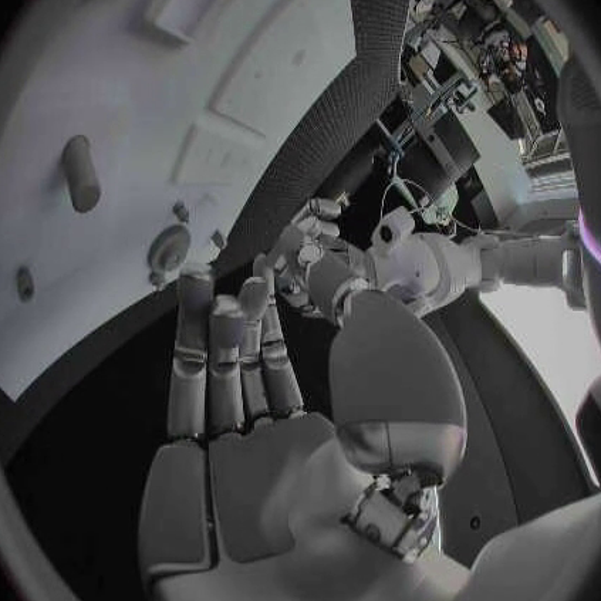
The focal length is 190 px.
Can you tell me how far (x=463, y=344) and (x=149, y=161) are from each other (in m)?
2.281

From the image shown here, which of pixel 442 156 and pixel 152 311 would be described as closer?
pixel 152 311

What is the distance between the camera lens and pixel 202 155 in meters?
0.150

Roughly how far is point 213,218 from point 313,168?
0.289 m

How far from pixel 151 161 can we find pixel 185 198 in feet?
0.219

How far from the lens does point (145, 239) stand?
0.165 metres

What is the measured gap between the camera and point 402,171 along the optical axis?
962mm

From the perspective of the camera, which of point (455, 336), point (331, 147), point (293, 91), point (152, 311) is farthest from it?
point (455, 336)

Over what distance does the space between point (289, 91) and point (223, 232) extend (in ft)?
0.709

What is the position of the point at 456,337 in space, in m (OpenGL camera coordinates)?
(1.651, -0.306, -1.592)

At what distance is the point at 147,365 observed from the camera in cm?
50.2

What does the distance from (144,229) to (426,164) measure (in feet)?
4.078

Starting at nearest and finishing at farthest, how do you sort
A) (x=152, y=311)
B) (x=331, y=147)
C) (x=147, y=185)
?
(x=147, y=185)
(x=152, y=311)
(x=331, y=147)

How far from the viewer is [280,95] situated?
0.164 metres

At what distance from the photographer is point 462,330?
1.552 meters

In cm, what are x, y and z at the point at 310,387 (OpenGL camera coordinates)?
(5.4, -38.3, -100.9)

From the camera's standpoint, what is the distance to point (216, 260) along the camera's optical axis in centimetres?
39.0

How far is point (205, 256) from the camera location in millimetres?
323

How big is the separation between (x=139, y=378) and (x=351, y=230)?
7.779 feet

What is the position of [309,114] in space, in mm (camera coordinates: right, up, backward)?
(11, 228, -239)

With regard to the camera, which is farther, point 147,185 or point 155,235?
point 155,235

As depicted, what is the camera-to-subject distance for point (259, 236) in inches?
20.49

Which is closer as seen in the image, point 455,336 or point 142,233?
point 142,233
